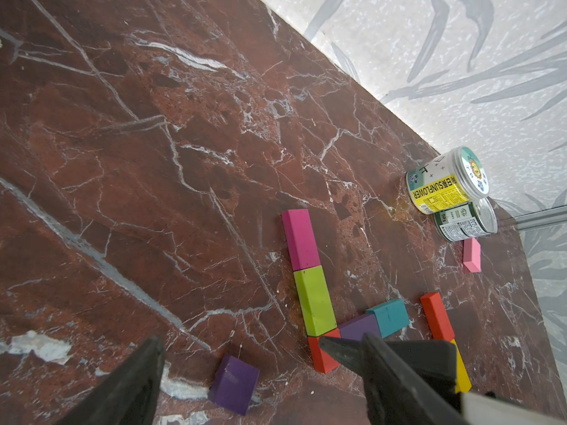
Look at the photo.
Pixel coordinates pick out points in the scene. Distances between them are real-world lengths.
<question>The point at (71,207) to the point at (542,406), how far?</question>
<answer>779 mm or so.</answer>
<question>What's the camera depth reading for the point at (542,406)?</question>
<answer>That's 484 mm.</answer>
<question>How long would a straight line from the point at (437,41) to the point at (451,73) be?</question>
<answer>Estimated: 70 mm.</answer>
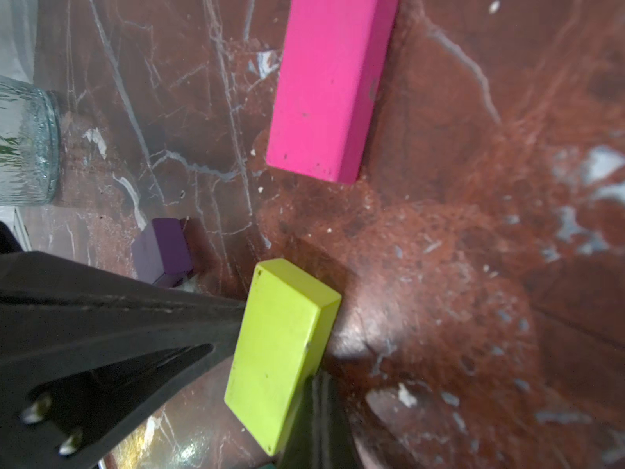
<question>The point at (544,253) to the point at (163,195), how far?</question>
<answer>175 mm or so.</answer>
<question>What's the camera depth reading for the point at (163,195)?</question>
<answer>That's 159 mm.</answer>
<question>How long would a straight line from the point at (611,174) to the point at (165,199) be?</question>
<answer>Estimated: 182 mm.</answer>
